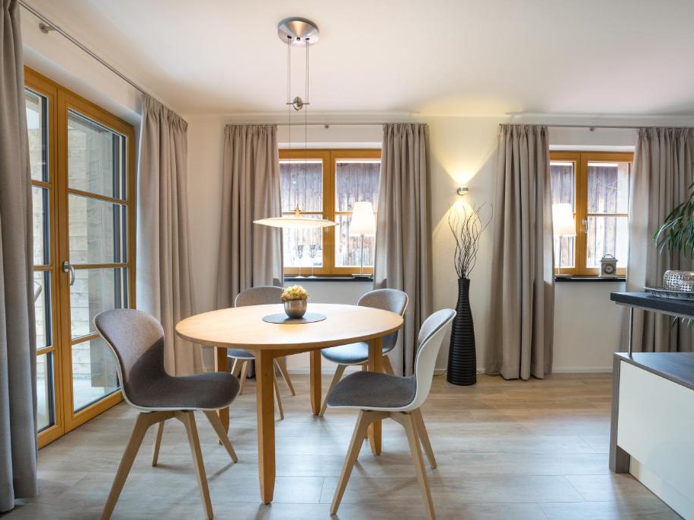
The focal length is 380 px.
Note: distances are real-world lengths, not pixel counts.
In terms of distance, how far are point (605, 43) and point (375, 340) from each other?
2322mm

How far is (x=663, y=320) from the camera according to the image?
345cm

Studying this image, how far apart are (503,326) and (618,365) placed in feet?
5.08

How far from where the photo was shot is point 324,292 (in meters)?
3.72

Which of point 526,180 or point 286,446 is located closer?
point 286,446

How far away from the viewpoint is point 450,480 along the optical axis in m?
1.91

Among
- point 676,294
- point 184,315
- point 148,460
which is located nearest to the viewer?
point 676,294

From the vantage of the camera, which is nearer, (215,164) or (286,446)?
(286,446)

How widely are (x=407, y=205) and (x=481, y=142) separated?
960 mm

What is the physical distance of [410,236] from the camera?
3.47 meters

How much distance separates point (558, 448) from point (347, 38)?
2782 millimetres

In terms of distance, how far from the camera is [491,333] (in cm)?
359

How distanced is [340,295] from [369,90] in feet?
6.06

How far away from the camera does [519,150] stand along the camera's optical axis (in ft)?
11.5

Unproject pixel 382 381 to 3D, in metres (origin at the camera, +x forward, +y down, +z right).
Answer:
(1.91, 0.61, 0.18)

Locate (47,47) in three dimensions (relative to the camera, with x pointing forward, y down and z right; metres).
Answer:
(2.15, -1.15, -1.62)

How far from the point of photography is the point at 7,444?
1.71 metres

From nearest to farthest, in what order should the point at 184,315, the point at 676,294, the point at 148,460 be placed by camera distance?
the point at 676,294 → the point at 148,460 → the point at 184,315

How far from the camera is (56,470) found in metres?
2.09

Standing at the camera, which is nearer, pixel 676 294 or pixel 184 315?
pixel 676 294

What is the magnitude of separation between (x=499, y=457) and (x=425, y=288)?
1629 millimetres

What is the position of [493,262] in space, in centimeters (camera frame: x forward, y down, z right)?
(358, 2, 140)

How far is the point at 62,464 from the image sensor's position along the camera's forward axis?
2.15 m
